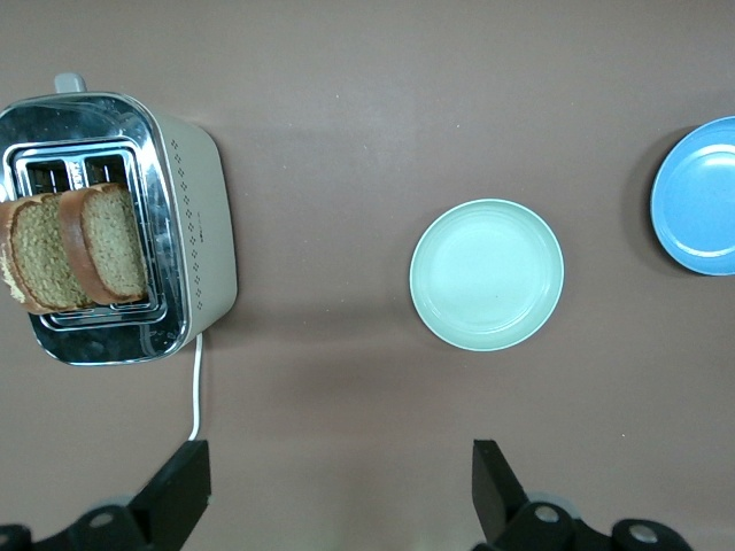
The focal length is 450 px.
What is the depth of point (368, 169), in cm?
57.0
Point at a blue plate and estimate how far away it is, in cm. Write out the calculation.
Location: (693, 198)
Edges: (693, 131), (693, 270)
Span in the image = 270 - 131 = 139 px
Actual span ≈ 17.4 cm
Distance from the camera = focal length · actual span / span in the image = 450 · 17.4 / 139 = 56.3 cm
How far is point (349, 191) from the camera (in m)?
0.575
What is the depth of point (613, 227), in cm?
58.3
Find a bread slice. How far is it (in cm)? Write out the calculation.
Location: (100, 240)
Edges: (90, 187), (113, 302)
Span in the image = √((113 - 90)² + (302 - 187)²) = 117 px
Actual span ≈ 9.9 cm
Distance from the camera = focal length · actual span / span in the image = 450 · 9.9 / 117 = 38.1 cm
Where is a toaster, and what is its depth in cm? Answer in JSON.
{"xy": [72, 138], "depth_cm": 38.5}
